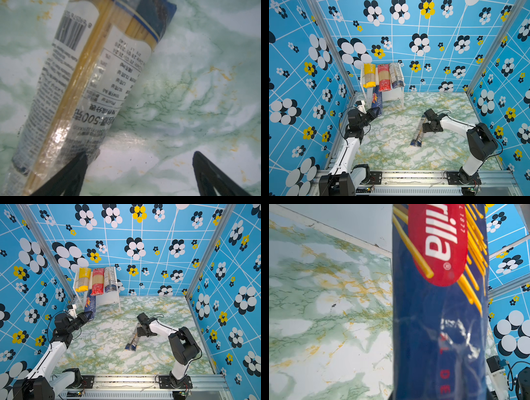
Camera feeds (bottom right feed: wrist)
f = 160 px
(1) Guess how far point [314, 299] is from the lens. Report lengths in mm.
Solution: Roughly 318 millimeters.
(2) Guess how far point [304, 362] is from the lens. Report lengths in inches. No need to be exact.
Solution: Maybe 11 inches.
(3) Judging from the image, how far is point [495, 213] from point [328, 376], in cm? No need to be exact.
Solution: Straight line: 58 centimeters.
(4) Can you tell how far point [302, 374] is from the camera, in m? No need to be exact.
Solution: Looks like 0.28 meters.
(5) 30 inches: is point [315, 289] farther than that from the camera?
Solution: nope
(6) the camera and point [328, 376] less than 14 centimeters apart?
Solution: nope
